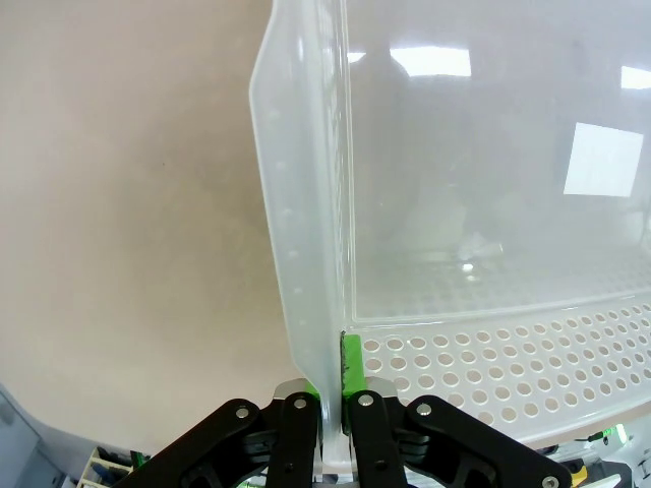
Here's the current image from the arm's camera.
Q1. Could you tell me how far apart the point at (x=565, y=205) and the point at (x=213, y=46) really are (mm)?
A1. approx 182 mm

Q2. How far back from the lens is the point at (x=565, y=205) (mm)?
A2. It's 159 mm away.

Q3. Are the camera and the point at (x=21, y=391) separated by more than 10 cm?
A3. yes

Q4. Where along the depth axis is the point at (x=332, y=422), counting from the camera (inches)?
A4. The depth is 4.0 in.

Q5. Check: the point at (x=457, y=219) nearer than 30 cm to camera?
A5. yes

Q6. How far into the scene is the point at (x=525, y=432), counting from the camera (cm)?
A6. Depth: 13.0 cm.

